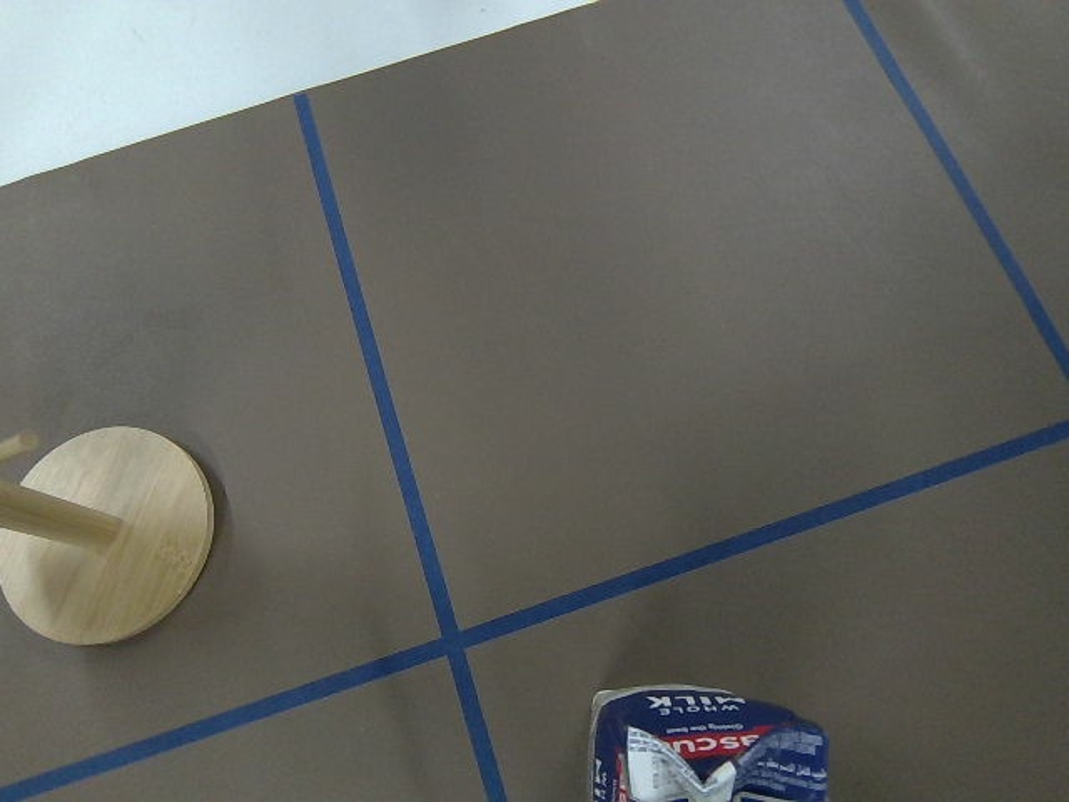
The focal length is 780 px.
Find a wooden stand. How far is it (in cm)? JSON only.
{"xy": [106, 525], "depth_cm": 44.5}
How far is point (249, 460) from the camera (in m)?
0.480
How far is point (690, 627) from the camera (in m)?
0.435
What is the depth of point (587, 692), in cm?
42.7
